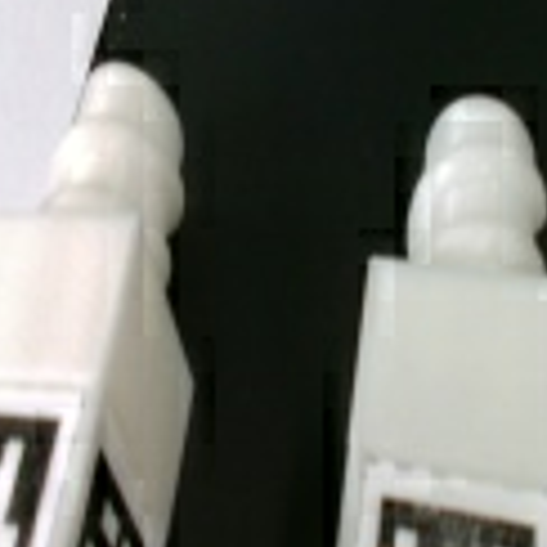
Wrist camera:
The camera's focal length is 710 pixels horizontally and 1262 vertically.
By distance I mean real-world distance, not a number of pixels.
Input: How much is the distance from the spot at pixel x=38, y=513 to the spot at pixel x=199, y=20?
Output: 0.094 metres.
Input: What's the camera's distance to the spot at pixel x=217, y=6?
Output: 0.180 metres.
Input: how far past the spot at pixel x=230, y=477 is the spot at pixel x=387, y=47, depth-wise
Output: 0.031 metres.
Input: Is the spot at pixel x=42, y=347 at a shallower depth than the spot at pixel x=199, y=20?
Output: Yep.
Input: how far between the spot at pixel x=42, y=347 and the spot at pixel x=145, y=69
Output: 0.073 metres.
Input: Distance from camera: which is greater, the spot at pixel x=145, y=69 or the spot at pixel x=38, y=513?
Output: The spot at pixel x=145, y=69.
